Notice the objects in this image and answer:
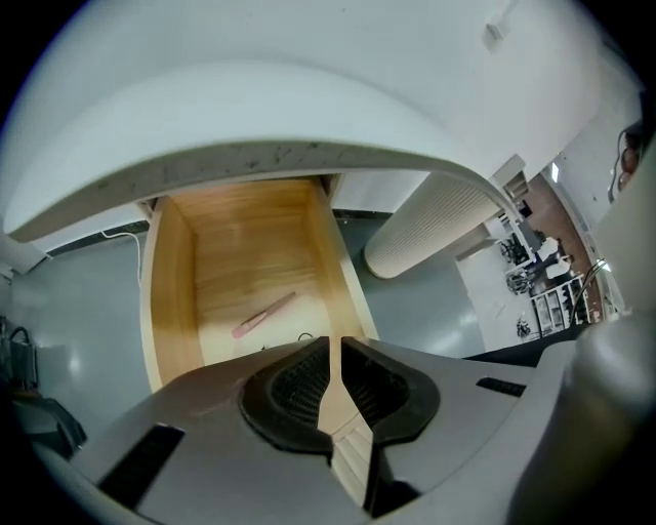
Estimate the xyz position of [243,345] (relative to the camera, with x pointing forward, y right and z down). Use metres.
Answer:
(0.192, -0.129, 0.120)

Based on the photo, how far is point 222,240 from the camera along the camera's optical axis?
23.3 cm

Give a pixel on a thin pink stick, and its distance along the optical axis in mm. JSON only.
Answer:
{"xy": [264, 315], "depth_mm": 217}

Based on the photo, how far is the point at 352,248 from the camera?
1.01 m

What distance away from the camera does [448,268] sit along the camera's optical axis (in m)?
1.28

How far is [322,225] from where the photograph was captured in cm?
20.1

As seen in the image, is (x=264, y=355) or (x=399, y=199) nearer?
(x=264, y=355)

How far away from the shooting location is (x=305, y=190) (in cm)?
22.4

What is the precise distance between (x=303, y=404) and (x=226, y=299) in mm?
202

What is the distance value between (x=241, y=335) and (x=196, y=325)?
70 millimetres

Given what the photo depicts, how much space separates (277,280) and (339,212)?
2.906ft

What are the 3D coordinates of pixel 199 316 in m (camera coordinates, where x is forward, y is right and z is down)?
(0.183, -0.198, 0.080)

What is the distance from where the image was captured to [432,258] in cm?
124.6

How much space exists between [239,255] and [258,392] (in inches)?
9.32

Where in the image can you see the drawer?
(169, 298)

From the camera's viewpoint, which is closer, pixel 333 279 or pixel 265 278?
pixel 333 279

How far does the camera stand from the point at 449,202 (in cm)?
45.6

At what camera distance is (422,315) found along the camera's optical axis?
98.9 cm

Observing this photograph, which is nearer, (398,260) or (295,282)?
(295,282)

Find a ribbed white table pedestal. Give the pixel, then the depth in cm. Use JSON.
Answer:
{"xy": [431, 227], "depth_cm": 56.4}
